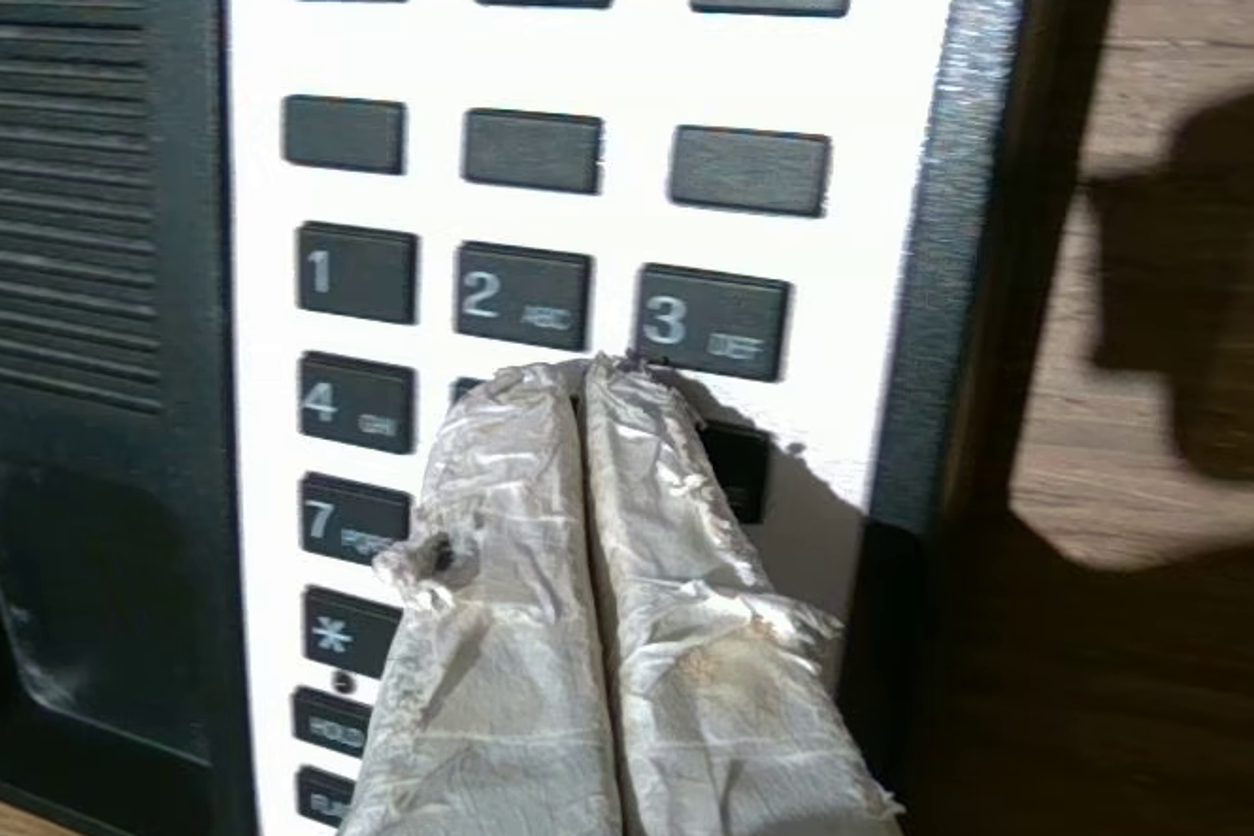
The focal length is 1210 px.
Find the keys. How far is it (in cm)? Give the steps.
Pixel: (540, 302)
Edge pixels: (457, 287), (588, 304)
Apparent span = √((588 - 457)² + (304 - 287)²) = 132 px
Physical span ≈ 1.5 cm
Distance = focal length × physical span / apparent span = 1210 × 1.5 / 132 = 13.8 cm
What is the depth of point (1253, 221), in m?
0.117
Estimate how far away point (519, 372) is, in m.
0.128
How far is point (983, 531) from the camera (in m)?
0.137
